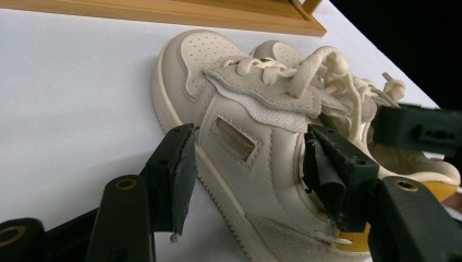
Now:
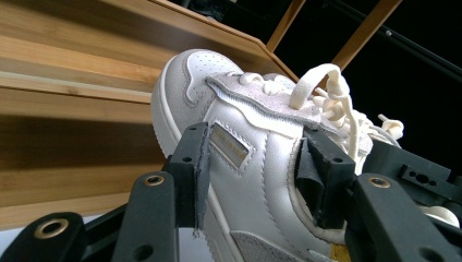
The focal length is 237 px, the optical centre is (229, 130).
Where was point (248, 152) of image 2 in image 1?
moved
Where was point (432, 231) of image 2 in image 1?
on the gripper
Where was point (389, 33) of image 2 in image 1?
out of view
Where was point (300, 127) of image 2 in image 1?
moved
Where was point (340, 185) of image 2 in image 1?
on the gripper
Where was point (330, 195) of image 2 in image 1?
on the gripper
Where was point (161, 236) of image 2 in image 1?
on the gripper
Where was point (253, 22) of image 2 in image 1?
out of view
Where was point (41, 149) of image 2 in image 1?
out of view
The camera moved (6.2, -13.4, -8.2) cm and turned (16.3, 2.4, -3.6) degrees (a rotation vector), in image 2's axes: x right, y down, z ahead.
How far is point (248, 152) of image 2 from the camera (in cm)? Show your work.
Same point in image 1: it moved, so can't triangulate
Depth ≈ 9.2 cm
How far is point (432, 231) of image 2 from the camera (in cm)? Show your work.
Same point in image 1: it moves with the camera, so can't triangulate
Depth ≈ 5.1 cm
